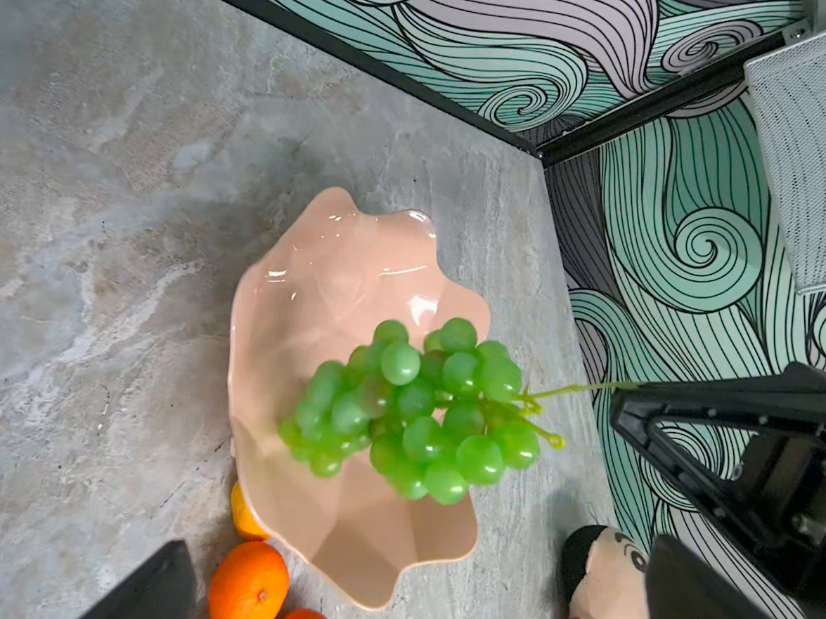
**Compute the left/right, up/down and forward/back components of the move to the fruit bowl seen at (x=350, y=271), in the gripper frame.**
left by 51 millimetres, then down by 67 millimetres, then forward by 273 millimetres

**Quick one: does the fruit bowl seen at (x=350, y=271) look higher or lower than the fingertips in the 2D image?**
higher

